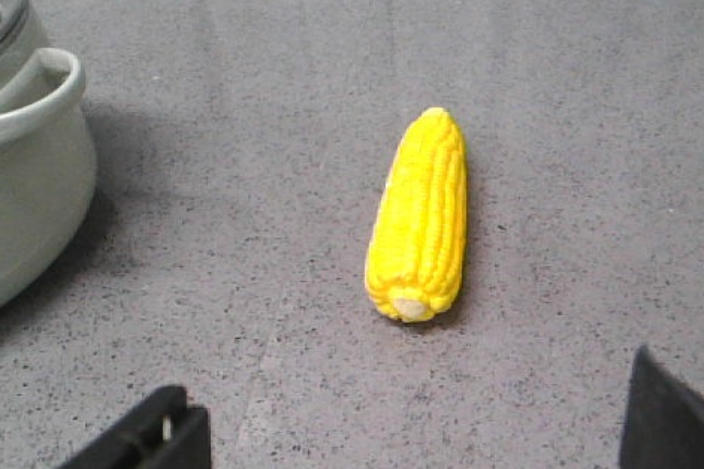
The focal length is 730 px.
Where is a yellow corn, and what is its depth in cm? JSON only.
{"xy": [417, 247], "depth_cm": 37.6}
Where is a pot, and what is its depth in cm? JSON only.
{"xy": [8, 147], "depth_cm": 35.5}
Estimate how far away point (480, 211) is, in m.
0.465
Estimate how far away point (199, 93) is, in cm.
57.7
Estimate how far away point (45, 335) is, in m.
0.397
